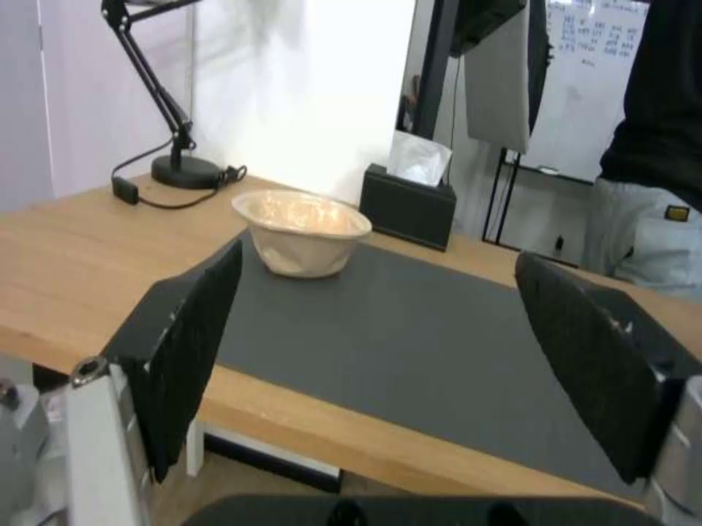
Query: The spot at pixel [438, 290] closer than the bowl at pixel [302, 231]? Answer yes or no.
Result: No.
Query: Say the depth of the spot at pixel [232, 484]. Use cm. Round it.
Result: 121
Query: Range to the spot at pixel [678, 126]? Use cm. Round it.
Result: 99
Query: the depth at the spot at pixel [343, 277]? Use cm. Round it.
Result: 57
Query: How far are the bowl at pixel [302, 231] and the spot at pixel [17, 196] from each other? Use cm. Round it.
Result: 92
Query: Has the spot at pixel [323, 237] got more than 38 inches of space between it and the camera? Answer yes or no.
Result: No.
